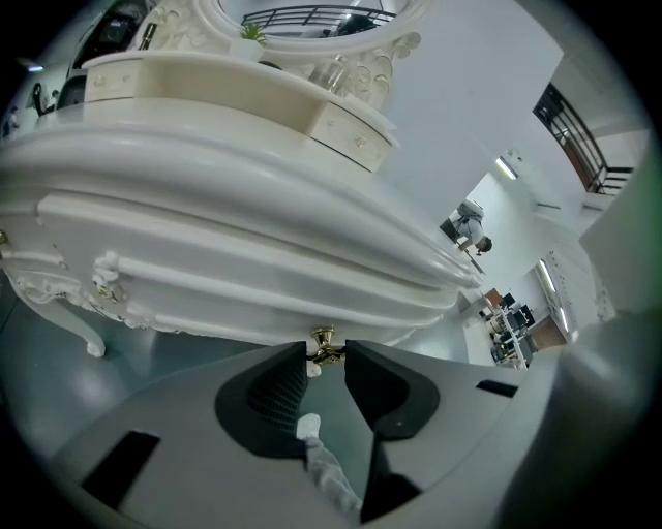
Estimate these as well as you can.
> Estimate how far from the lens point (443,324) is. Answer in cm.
177.3 centimeters from the camera.
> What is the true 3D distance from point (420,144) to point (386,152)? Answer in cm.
Estimated: 35.1 centimeters.
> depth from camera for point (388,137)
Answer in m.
Depth: 0.260 meters.
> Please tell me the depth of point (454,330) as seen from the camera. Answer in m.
Roughly 1.882 meters from the viewpoint.
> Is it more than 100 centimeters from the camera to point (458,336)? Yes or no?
Yes
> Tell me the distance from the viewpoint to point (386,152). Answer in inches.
11.6 inches or so.
